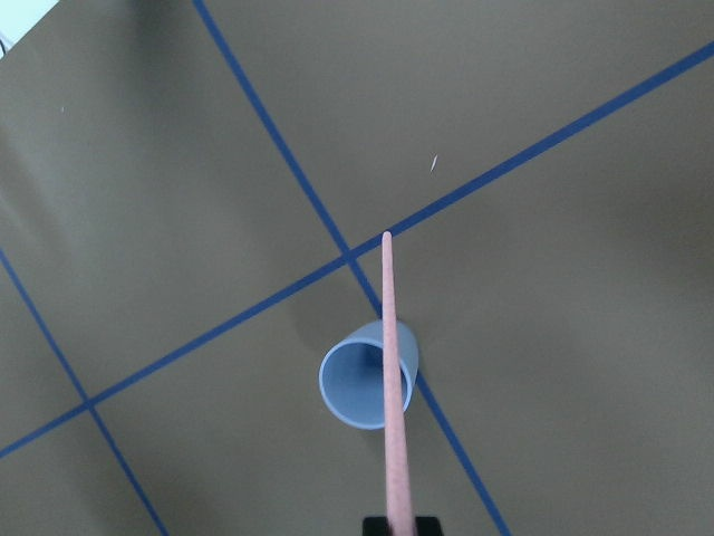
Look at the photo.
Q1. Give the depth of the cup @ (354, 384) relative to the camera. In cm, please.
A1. 48.3 cm

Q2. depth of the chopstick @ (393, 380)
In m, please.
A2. 0.199 m

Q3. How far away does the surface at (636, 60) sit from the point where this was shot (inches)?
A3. 16.6 in

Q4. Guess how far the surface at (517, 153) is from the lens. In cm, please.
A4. 46.1 cm

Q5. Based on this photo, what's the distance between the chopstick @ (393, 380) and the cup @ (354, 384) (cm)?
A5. 29.2 cm

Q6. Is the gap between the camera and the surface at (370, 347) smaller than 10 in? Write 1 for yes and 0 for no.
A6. 0

